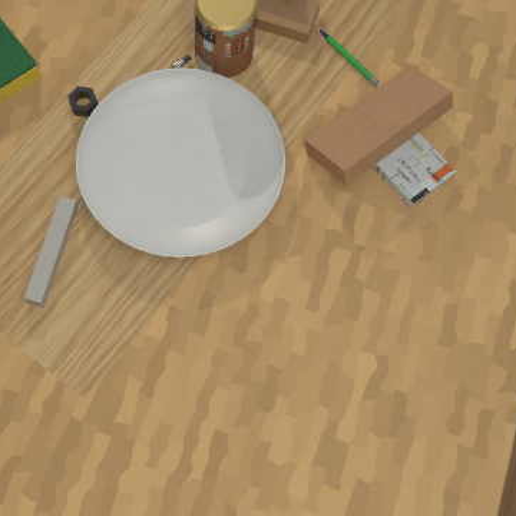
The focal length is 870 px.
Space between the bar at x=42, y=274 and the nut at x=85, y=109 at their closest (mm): 118
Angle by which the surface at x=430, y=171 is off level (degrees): 0
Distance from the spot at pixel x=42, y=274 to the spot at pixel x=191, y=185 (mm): 207
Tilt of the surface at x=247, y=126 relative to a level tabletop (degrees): 24
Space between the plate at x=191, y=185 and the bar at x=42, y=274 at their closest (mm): 10
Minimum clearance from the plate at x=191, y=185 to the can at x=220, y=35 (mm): 9
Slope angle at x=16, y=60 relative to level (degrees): 0
